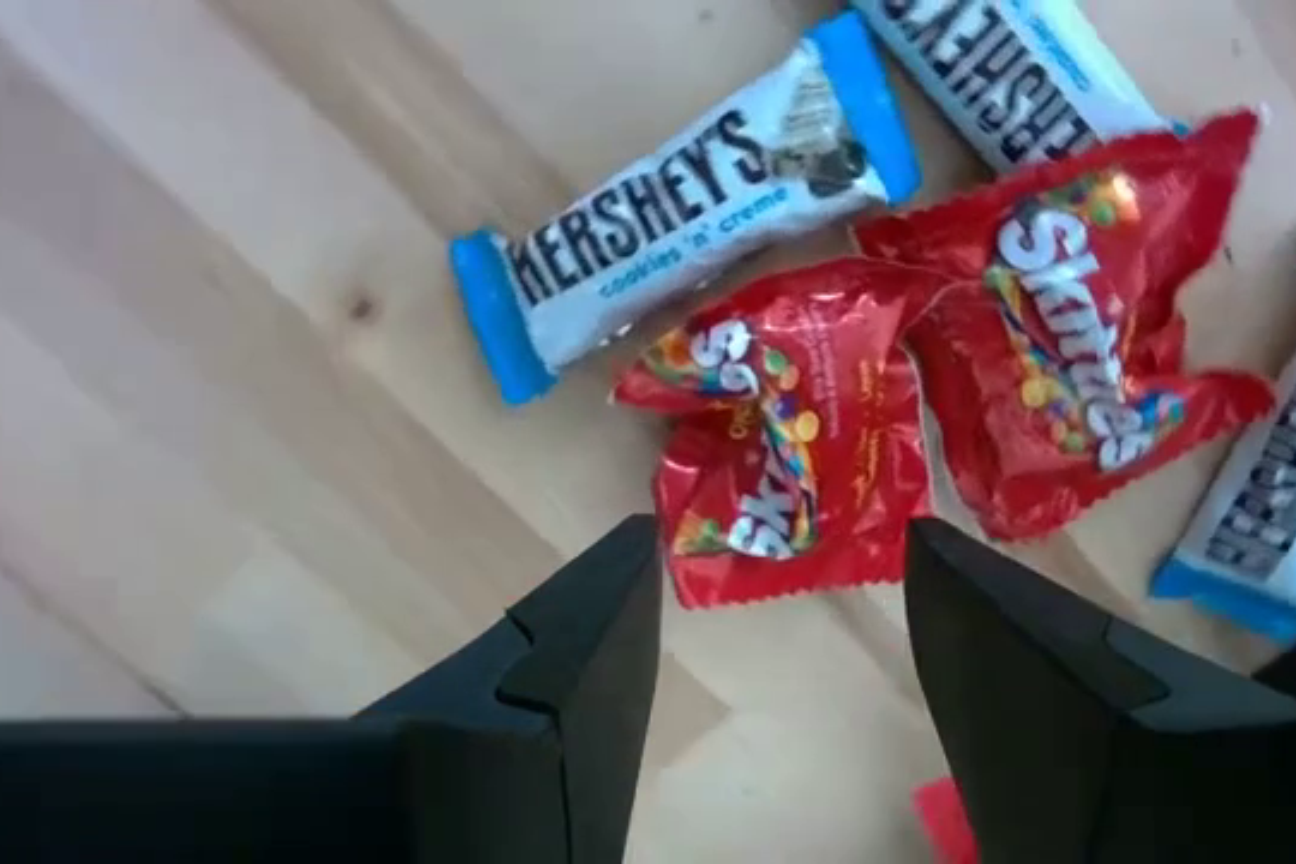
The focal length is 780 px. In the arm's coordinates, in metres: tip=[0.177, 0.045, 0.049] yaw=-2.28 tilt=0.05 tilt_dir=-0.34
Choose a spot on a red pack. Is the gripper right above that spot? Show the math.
Red pack: at (793, 469)
Spot straight below the gripper: (789, 463)
Error right in the picture ≈ 0.001 m
Error up in the picture ≈ -0.002 m
Picture right, in the arm's axes = (cos(yaw), sin(yaw)) = (cos(-2.28), sin(-2.28)) = (-0.651, -0.759)
Picture up, in the arm's axes = (-sin(yaw), cos(yaw)) = (0.759, -0.651)
Move = error right × picture right + error up × picture up = 0.001 × (-0.651, -0.759) + (-0.002) × (0.759, -0.651) = (-0.002, 0.001) m
Goal = tip + move = (0.177, 0.045) + (-0.002, 0.001) = (0.175, 0.046) m
Length of the move = √((-0.002)² + 0.001²) = 0.002 m
Lined up (within 0.02 m)? 0.002 < 0.02, so yes
